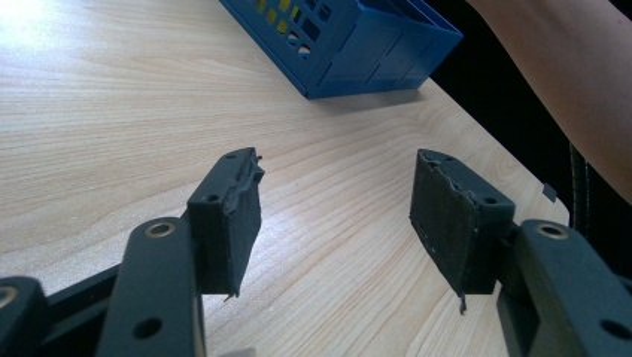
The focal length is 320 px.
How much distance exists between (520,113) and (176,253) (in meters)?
0.651

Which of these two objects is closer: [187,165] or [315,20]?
[187,165]

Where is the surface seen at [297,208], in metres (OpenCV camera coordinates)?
(-0.012, 0.019, 0.202)

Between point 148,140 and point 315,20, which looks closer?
point 148,140

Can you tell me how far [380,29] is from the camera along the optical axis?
0.277 meters

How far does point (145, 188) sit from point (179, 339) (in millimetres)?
131

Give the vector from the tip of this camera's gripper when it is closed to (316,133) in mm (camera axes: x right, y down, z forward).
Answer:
(-4, -33, 159)

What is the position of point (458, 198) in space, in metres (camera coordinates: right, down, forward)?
(0.037, 0.005, 0.085)

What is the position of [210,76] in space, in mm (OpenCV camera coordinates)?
(-80, -77, 244)

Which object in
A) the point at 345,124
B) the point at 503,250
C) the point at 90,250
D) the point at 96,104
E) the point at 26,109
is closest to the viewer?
the point at 503,250

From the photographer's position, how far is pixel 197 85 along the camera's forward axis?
0.754 ft

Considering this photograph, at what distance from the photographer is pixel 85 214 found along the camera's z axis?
138 mm

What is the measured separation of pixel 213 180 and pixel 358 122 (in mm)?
245

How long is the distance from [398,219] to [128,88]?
0.203 metres

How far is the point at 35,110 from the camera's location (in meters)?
0.156

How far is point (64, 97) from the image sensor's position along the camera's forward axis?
17.0 centimetres

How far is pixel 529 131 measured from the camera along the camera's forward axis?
566 mm

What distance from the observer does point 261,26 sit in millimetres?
308

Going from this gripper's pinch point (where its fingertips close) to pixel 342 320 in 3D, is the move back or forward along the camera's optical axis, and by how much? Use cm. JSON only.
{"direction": "forward", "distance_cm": 5.9}

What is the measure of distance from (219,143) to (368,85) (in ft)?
0.680

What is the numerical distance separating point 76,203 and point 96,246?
2.3 centimetres

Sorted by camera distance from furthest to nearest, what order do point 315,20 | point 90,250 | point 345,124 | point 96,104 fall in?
1. point 345,124
2. point 315,20
3. point 96,104
4. point 90,250

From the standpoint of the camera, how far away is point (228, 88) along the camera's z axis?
24.5 centimetres

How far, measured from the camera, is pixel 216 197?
7.8cm

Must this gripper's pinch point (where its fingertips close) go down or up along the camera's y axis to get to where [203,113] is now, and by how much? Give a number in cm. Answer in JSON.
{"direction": "up", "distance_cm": 3.8}

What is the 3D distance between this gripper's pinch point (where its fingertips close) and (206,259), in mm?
49

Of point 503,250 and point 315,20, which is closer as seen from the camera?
point 503,250
